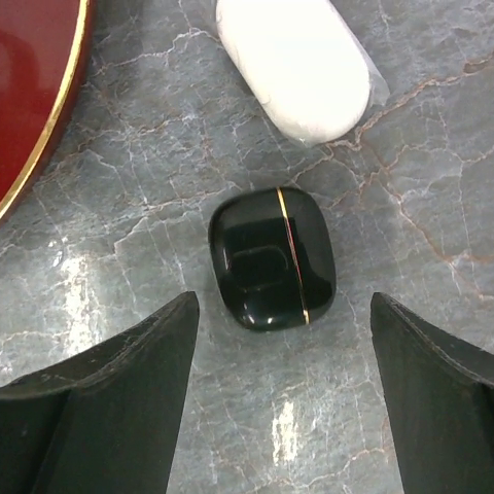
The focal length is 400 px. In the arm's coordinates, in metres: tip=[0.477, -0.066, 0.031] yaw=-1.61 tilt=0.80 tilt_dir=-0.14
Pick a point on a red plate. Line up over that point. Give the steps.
Red plate: at (25, 48)
Going straight down, the gripper lands at: (284, 304)
Error right in the image ≈ -0.089 m
Error up in the image ≈ 0.091 m
Image right, in the arm's axes = (cos(yaw), sin(yaw)) = (cos(-1.61), sin(-1.61)) = (-0.039, -0.999)
Image up, in the arm's axes = (-sin(yaw), cos(yaw)) = (0.999, -0.039)
Move = error right * image right + error up * image up = -0.089 * (-0.039, -0.999) + 0.091 * (0.999, -0.039) = (0.094, 0.085) m
Target = tip + move = (0.477, -0.066) + (0.094, 0.085) = (0.571, 0.019) m
Length of the move = sqrt(0.094^2 + 0.085^2) = 0.127 m
Lined up to begin with (within 0.02 m)? 0.127 >= 0.02, so no
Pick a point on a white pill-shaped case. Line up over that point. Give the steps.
White pill-shaped case: at (315, 81)
Going straight down, the gripper lands at: (284, 304)
Error right in the image ≈ 0.012 m
Error up in the image ≈ 0.080 m
Image right, in the arm's axes = (cos(yaw), sin(yaw)) = (cos(-1.61), sin(-1.61)) = (-0.039, -0.999)
Image up, in the arm's axes = (-sin(yaw), cos(yaw)) = (0.999, -0.039)
Move = error right * image right + error up * image up = 0.012 * (-0.039, -0.999) + 0.080 * (0.999, -0.039) = (0.079, -0.015) m
Target = tip + move = (0.477, -0.066) + (0.079, -0.015) = (0.556, -0.081) m
Length of the move = sqrt(0.079^2 + (-0.015)^2) = 0.080 m
Lined up to begin with (within 0.02 m)? 0.080 >= 0.02, so no
